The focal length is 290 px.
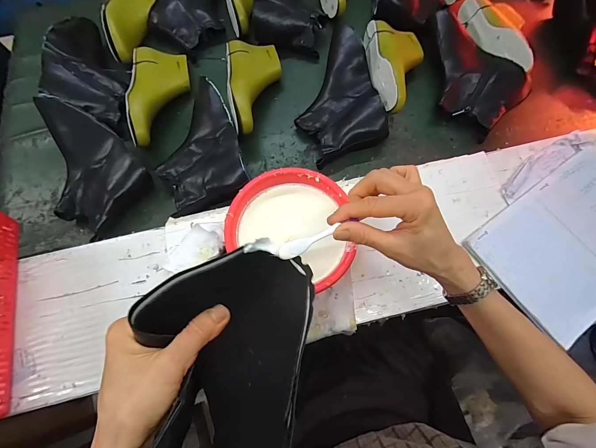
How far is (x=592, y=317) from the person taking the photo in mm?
440

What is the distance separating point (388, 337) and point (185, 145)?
1.683 ft

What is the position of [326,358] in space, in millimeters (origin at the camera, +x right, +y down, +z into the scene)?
(51, 241, 512)

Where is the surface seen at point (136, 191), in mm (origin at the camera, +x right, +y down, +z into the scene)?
(-303, -60, 537)

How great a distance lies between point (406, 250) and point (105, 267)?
46.9 centimetres

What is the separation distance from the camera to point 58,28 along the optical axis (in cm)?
60.4

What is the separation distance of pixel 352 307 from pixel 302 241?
0.22 meters

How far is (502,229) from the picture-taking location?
1.560 ft

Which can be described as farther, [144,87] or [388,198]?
[144,87]

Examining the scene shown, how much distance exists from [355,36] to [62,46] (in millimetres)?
603

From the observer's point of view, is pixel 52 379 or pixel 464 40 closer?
pixel 52 379

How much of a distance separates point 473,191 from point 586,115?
0.35 meters

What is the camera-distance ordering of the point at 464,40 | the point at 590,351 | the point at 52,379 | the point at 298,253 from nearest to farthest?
the point at 298,253 < the point at 52,379 < the point at 590,351 < the point at 464,40

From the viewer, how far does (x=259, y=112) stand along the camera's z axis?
0.63 meters

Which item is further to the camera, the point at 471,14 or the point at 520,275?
the point at 471,14

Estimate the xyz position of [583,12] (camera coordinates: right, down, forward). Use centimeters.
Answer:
(62.9, -46.7, 62.9)

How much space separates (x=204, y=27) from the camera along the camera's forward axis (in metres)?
0.67

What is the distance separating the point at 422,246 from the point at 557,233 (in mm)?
378

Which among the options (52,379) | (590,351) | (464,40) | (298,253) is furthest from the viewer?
(464,40)

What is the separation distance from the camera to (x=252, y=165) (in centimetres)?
58.0

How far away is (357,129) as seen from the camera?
0.54m

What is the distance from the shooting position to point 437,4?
644 mm

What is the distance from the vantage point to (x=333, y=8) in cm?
66.8
